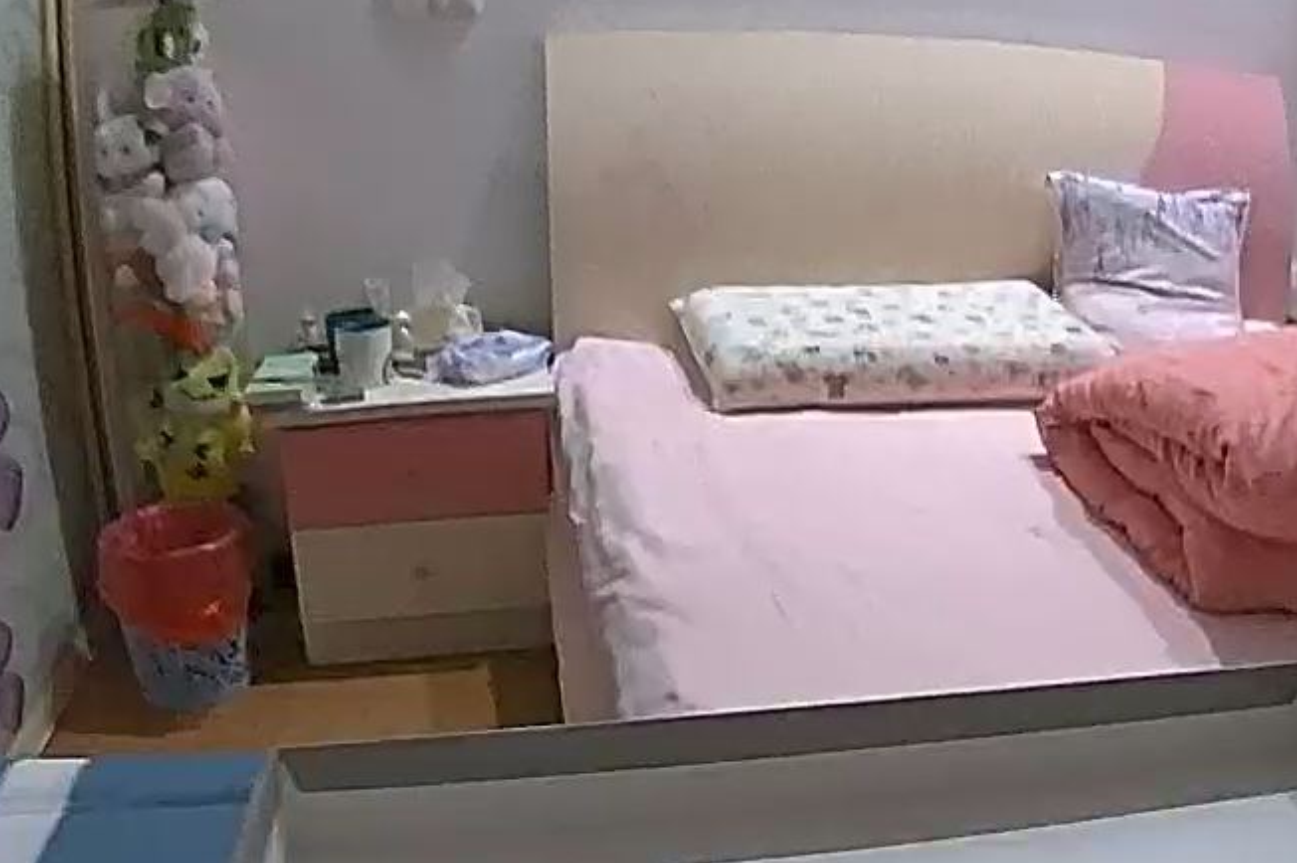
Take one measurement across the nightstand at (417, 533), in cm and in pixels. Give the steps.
Actual size ≈ 45.2 cm
Endpoints: (404, 381), (429, 655)
Apparent size = sqrt((429 - 404)^2 + (655 - 381)^2) = 275 px
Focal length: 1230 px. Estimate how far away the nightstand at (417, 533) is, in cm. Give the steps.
Distance = focal length * actual size / apparent size = 1230 * 45.2 / 275 = 202.2 cm
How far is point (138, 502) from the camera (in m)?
2.08
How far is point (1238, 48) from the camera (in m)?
2.13
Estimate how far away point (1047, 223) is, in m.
2.14
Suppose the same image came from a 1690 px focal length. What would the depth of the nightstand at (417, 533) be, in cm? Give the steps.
Distance = focal length * actual size / apparent size = 1690 * 45.2 / 275 = 277.8 cm
